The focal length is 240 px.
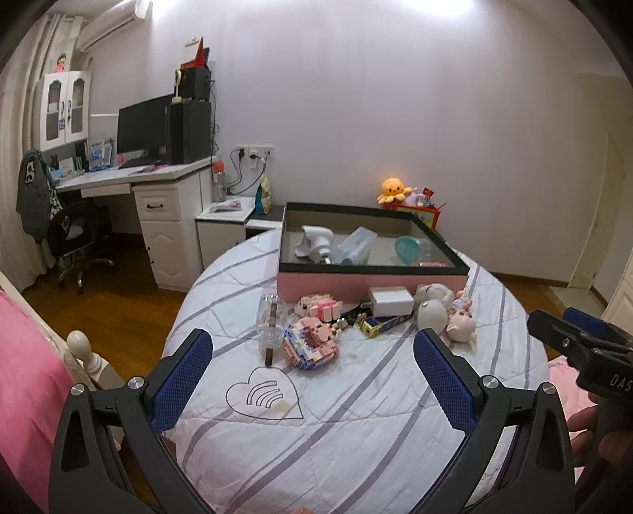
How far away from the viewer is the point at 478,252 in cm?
163.8

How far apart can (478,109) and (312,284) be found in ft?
5.72

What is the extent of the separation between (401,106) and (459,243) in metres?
1.08

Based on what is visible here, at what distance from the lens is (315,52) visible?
1.07m

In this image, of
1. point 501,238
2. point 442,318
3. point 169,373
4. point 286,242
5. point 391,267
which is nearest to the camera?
point 169,373

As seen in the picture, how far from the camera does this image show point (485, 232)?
1.55 metres

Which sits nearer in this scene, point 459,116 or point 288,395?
point 288,395

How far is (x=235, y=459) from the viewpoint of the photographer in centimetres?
13.5

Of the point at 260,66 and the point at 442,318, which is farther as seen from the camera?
the point at 260,66

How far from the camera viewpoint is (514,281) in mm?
1731

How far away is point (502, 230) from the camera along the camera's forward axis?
152.3 centimetres

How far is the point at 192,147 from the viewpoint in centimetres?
114.9

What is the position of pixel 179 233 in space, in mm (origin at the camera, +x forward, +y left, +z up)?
(1131, 680, 137)

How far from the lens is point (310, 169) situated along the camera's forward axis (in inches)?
57.18

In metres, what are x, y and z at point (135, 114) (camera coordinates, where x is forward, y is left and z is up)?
(1.110, 1.191, 0.991)

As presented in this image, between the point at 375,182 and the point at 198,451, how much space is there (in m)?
1.56

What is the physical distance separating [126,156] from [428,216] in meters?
2.20

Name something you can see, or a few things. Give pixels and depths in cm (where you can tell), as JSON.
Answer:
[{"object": "white charger", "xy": [390, 301], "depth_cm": 27.5}, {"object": "white pump bottle", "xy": [317, 245], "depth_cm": 36.9}, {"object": "clear pack", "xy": [356, 249]}, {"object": "striped cloth", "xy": [356, 415], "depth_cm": 17.8}, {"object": "clear bottle", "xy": [271, 322]}]
